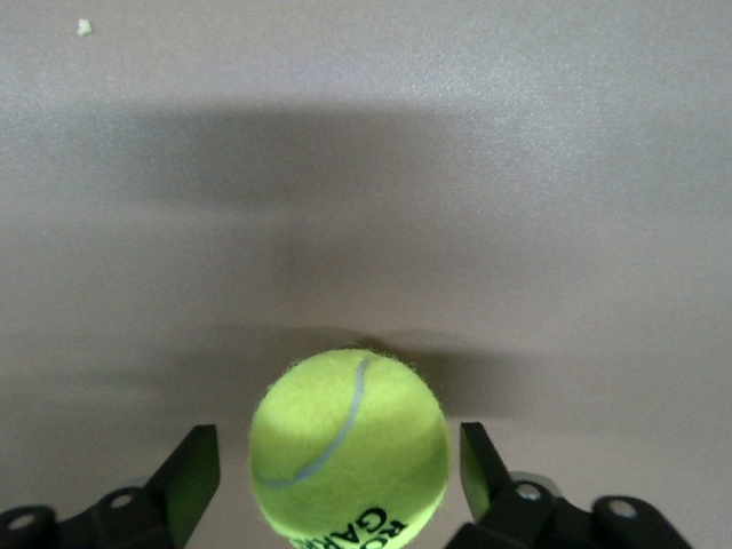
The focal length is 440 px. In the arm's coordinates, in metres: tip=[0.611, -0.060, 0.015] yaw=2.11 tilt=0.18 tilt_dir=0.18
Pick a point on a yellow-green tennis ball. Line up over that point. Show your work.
Yellow-green tennis ball: at (349, 443)
Going straight down, the gripper lands at: (339, 437)
Gap right in the picture ≈ 0.007 m
Gap up in the picture ≈ 0.023 m
Picture right, in the arm's axes = (cos(yaw), sin(yaw)) = (cos(2.11), sin(2.11)) = (-0.513, 0.858)
Picture up, in the arm's axes = (-sin(yaw), cos(yaw)) = (-0.858, -0.513)
Move = gap right × picture right + gap up × picture up = 0.007 × (-0.513, 0.858) + 0.023 × (-0.858, -0.513) = (-0.023, -0.006) m
New position = tip + move = (0.611, -0.060) + (-0.023, -0.006) = (0.588, -0.066) m
Length of the move = √((-0.023)² + (-0.006)²) = 0.024 m
Lined up before the move (within 0.02 m)? 0.024 ≥ 0.02, so no
